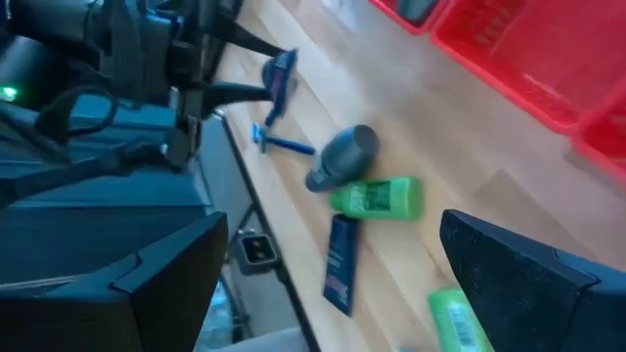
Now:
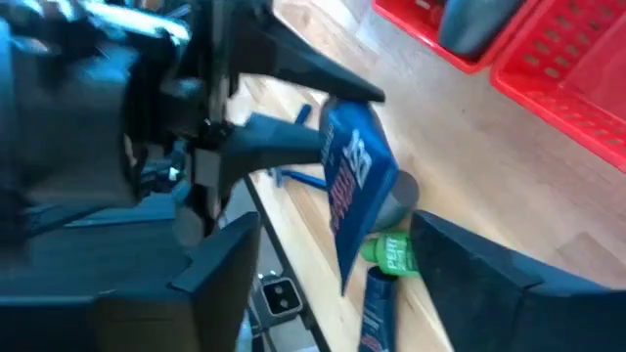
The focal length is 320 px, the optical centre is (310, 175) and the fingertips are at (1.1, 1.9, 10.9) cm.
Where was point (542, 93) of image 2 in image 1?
[471, 53]
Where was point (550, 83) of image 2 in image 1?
[480, 48]
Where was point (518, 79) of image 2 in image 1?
[453, 41]
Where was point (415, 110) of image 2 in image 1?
[378, 74]
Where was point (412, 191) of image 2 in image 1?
[373, 143]
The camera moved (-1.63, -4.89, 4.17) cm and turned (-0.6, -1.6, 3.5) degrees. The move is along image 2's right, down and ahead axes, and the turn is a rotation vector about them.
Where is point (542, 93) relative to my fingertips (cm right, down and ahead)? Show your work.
In image 1: (471, 53)
Lens distortion: small
Corrected for the turn = (471, 53) rotated by (0.6, 1.6, -3.5) degrees = (475, 37)
Parallax in x = 475 − 542 = -67 px
Pixels from centre = 475 − 310 = 165 px
Depth = (focal length × move right − pixels from centre × move ahead) / parallax = (320 × (-1.63) − 165 × 4.17) / (-67) = (-521.6 − 688.05) / (-67) = -1209.65 / (-67) = 18.1 cm
Right of the camera ≈ 13.3 cm
Down from the camera ≈ -4.7 cm
From the fingertips = (right, down, depth) − fingertips = (13.3, -4.7, 18.1) − (1.1, 1.9, 10.9) = (12.2, -6.6, 7.2) cm
Would the fingertips close on that exact spot? no
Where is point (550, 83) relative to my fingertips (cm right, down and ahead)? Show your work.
In image 1: (480, 48)
Lens distortion: small
Corrected for the turn = (480, 48) rotated by (0.6, 1.6, -3.5) degrees = (484, 32)
Parallax in x = 484 − 550 = -66 px
Pixels from centre = 484 − 310 = 174 px
Depth = (focal length × move right − pixels from centre × move ahead) / parallax = (320 × (-1.63) − 174 × 4.17) / (-66) = (-521.6 − 725.58) / (-66) = -1247.18 / (-66) = 18.9 cm
Right of the camera ≈ 14.4 cm
Down from the camera ≈ -5.5 cm
From the fingertips = (right, down, depth) − fingertips = (14.4, -5.5, 18.9) − (1.1, 1.9, 10.9) = (13.3, -7.4, 8.0) cm
Would the fingertips close on that exact spot? no
